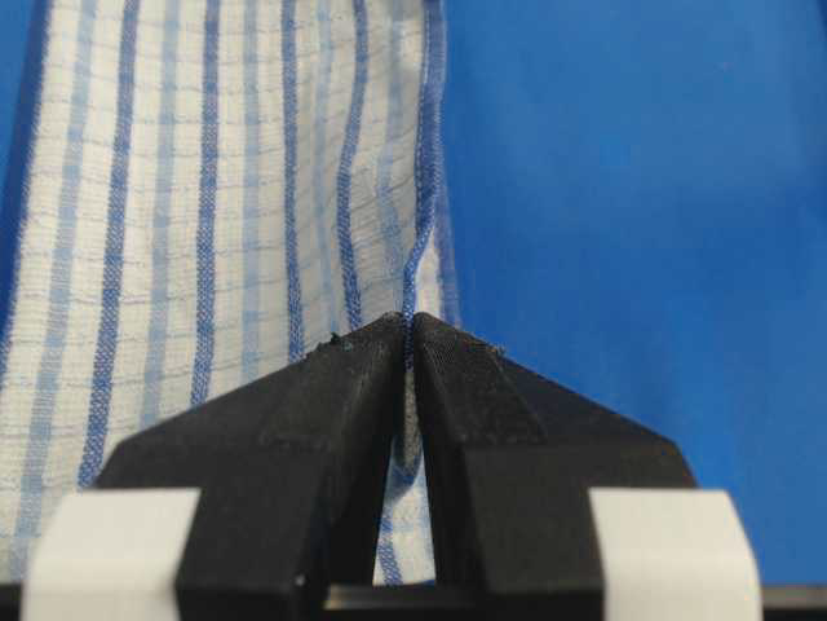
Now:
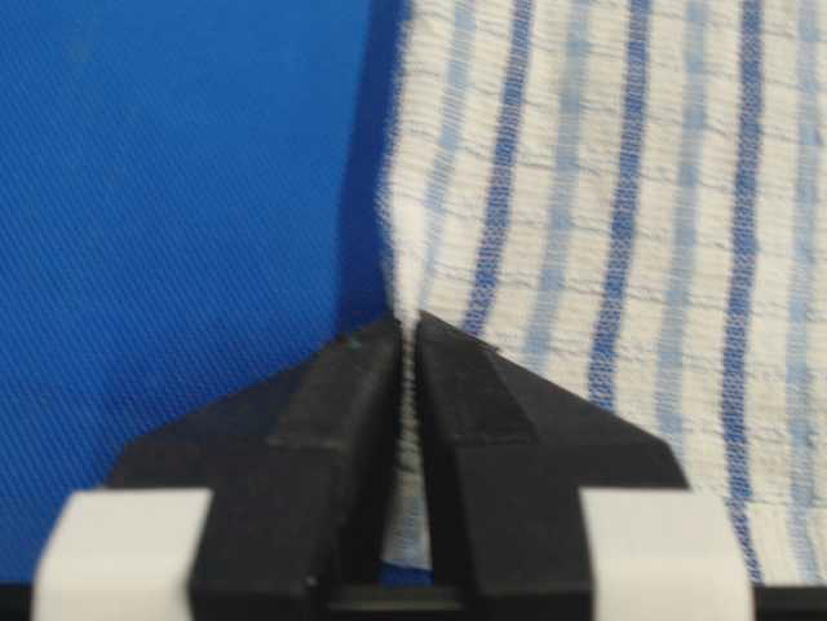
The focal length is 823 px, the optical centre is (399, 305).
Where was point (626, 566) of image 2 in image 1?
on the gripper
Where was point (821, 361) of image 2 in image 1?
hidden
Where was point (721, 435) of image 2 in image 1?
hidden
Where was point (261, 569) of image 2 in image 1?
on the gripper
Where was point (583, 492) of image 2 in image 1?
on the gripper
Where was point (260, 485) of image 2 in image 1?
on the gripper
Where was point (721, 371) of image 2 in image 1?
hidden
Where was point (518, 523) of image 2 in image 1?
on the gripper
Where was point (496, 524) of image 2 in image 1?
on the gripper
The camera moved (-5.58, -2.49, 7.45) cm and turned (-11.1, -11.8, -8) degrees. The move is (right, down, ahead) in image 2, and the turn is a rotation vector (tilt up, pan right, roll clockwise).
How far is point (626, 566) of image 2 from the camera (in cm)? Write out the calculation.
In image 1: it moves with the camera, so can't triangulate
Depth: about 7.0 cm
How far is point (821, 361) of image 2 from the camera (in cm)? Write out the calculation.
In image 1: hidden, so can't triangulate
Depth: about 17.0 cm
